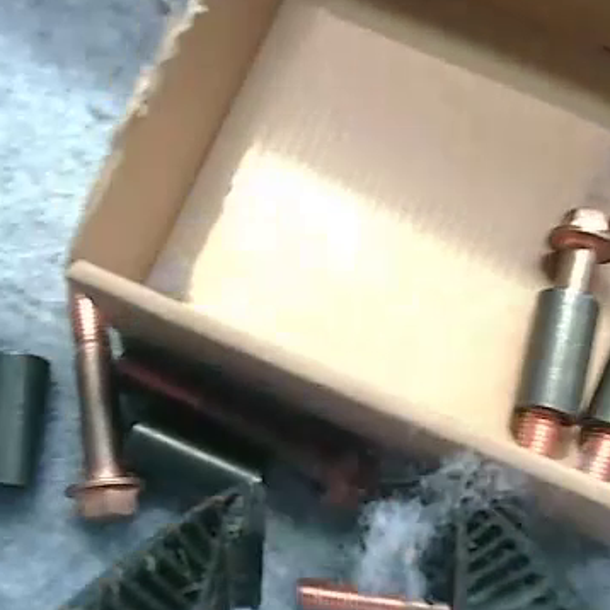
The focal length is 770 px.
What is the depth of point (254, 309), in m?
0.217
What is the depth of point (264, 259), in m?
0.221
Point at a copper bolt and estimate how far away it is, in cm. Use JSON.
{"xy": [372, 602], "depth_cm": 19.5}
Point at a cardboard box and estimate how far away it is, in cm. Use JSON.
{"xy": [338, 207], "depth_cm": 22.7}
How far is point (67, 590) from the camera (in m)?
0.199
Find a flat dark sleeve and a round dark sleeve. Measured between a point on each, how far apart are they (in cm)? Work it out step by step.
Flat dark sleeve: pixel (186, 459), depth ≈ 19.4 cm
Round dark sleeve: pixel (7, 416), depth ≈ 19.3 cm
Offset across the image ≈ 4.6 cm
Depth offset = 19.4 − 19.3 = 0.1 cm
Straight-line distance = √(offset across the image² + depth offset²) = √(4.6² + 0.1²) = 4.6 cm
